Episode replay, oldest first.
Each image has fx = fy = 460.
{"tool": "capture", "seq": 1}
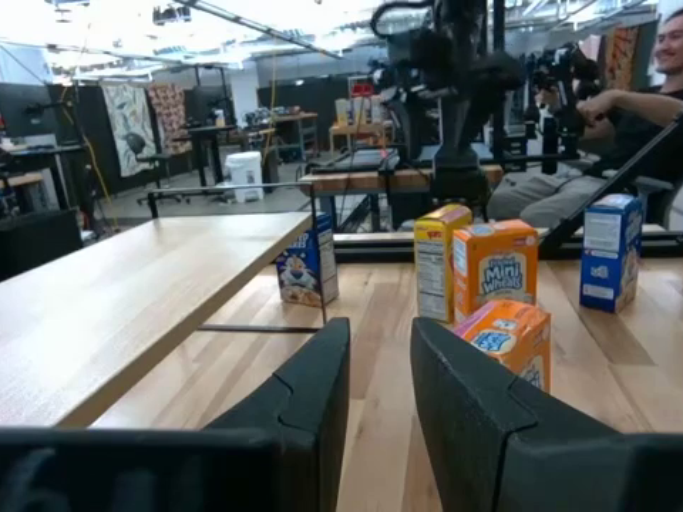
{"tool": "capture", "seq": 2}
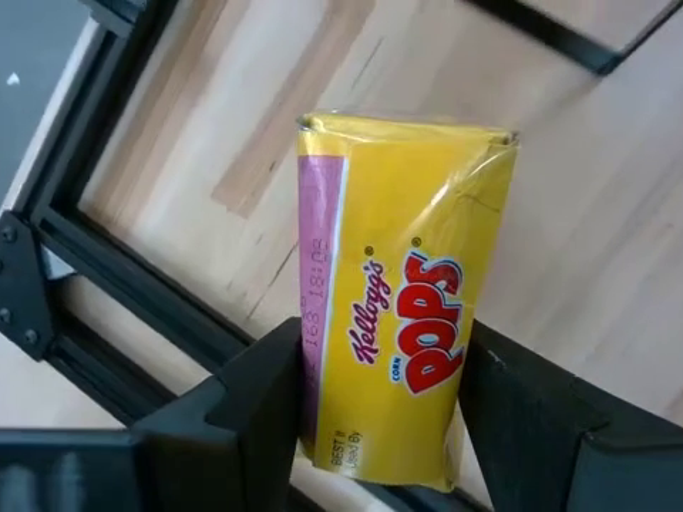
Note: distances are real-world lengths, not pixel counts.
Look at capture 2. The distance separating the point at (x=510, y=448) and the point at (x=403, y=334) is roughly 3 centimeters.
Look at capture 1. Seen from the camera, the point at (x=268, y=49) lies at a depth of 425 centimeters.
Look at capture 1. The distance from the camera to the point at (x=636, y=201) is 52 centimeters.
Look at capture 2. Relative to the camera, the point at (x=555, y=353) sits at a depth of 21 centimeters.
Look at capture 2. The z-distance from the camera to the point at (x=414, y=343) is 8 centimeters.
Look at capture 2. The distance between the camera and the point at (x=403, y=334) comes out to 8 centimeters.
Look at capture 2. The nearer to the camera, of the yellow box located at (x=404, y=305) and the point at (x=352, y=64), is the yellow box located at (x=404, y=305).
